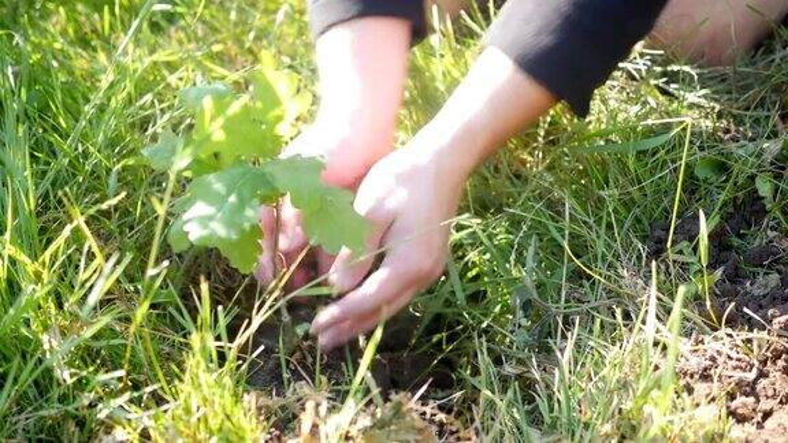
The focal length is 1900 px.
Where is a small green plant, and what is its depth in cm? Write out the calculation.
Pixel: (248, 171)
Opposite edges: (179, 100), (330, 250)
Size in the image = √((330 − 179)² + (250 − 100)²) = 213 px
Actual size ≈ 17.0 cm
Depth = focal length × actual size / size in the image = 1900 × 17.0 / 213 = 151.6 cm
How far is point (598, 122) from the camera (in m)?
1.90
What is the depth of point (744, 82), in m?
1.95
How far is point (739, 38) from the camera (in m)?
2.01
